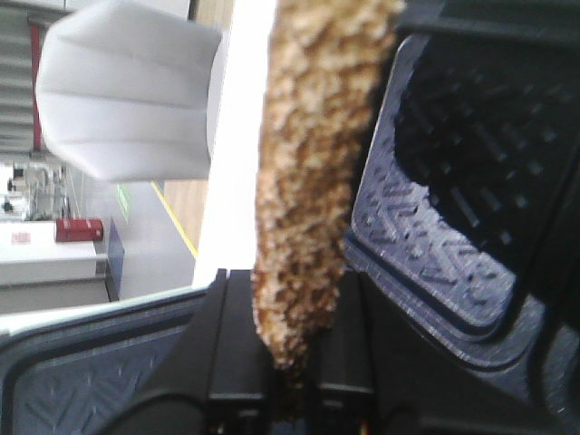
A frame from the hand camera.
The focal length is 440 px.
### depth from camera for the surface at 255,362
A) 0.083 m B) 0.141 m
A)

### How far off is the surface at 460,62 from whoever took this picture?
A) 0.172 m B) 0.087 m
A)

### Compute the depth of the surface at 242,416 in camera coordinates.
A) 0.328 m B) 0.676 m C) 0.160 m D) 0.078 m
D)

### So how far away from us is the surface at 373,296 in this picture?
A) 0.061 m B) 0.037 m C) 0.167 m D) 0.101 m
D)

### Tell me the distance from the viewpoint to the surface at 207,88.
A) 4.183 m B) 0.781 m C) 2.390 m D) 1.366 m
D)

### Find the depth of the surface at 478,217.
A) 0.069 m B) 0.107 m C) 0.166 m
C)

### What's the straight distance from the surface at 242,416 over to the surface at 373,296?
A) 0.039 m B) 0.008 m C) 0.084 m D) 0.018 m
A)

